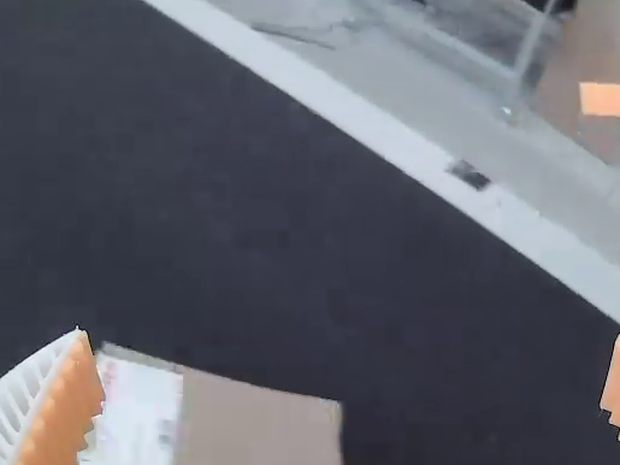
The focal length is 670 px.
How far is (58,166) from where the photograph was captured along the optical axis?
566 millimetres

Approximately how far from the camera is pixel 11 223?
0.496m

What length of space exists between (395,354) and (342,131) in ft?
1.087

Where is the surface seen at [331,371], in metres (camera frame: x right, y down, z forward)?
(0.015, 0.102, 0.482)

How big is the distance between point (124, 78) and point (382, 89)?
2243 millimetres

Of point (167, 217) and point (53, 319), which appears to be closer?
point (53, 319)

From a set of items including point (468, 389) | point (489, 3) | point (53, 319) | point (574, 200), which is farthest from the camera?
point (489, 3)

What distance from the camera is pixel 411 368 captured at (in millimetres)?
506

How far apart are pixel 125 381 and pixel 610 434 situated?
0.393 m

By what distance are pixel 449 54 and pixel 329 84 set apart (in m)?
2.886

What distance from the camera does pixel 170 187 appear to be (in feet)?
1.938

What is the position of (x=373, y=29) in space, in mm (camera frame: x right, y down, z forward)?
(338, -1115, 3496)

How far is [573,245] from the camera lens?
0.732 m

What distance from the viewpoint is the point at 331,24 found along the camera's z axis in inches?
131.62

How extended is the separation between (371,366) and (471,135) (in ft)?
7.932

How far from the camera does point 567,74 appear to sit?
10.039 ft

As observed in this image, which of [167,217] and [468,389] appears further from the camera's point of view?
[167,217]

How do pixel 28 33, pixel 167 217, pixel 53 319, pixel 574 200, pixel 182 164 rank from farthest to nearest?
pixel 574 200, pixel 28 33, pixel 182 164, pixel 167 217, pixel 53 319

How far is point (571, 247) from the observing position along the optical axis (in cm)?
72.5

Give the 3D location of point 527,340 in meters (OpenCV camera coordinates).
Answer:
(0.195, 0.097, 0.568)

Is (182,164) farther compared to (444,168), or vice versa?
(444,168)

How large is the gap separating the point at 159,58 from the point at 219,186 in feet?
0.842

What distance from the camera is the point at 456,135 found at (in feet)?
8.937
